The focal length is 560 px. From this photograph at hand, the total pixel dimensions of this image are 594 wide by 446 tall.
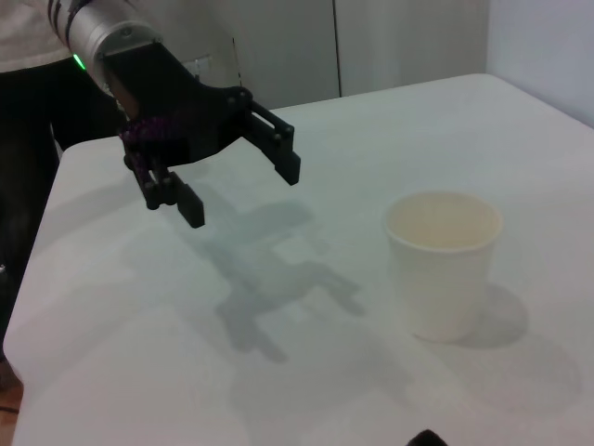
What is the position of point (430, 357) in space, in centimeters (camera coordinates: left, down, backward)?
(-8.3, 8.7, -37.1)

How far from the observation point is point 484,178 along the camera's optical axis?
0.57 m

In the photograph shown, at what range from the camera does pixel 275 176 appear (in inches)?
23.70

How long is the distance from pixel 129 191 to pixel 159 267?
0.15 m

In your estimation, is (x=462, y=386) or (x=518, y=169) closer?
(x=462, y=386)

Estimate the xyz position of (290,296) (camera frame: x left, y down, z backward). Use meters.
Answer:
(0.010, 0.056, -0.432)

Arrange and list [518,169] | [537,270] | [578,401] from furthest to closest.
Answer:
1. [518,169]
2. [537,270]
3. [578,401]

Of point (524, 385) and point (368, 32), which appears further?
point (368, 32)

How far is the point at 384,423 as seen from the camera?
1.088 ft

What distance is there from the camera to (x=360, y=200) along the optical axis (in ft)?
1.79

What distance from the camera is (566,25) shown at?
66.7cm

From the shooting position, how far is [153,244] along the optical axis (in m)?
0.51

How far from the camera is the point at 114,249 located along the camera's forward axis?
0.51 meters

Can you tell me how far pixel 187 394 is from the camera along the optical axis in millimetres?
361

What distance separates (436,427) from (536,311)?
0.421ft

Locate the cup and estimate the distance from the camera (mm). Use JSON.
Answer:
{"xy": [445, 263], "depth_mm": 336}

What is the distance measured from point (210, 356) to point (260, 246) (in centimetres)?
12.9

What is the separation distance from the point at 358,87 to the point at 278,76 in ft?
0.84
